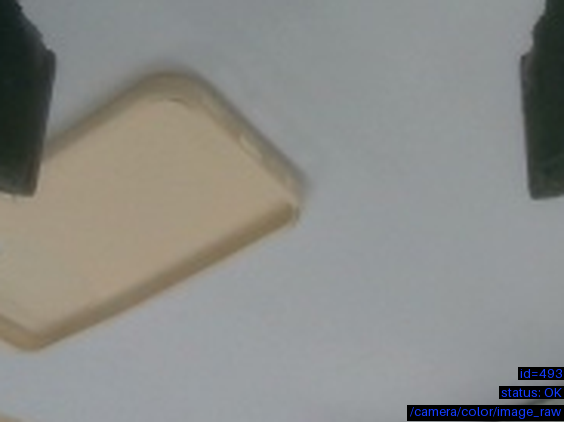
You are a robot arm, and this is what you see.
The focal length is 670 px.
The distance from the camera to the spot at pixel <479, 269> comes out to 30 cm.
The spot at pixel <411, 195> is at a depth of 27 cm.
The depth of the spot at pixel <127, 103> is 23 cm.
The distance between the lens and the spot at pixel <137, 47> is 22 cm.
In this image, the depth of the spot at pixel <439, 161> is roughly 26 cm.
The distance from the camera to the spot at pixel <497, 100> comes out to 23 cm.
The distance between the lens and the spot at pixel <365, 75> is 23 cm.
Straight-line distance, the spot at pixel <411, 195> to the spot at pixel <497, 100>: 5 cm.
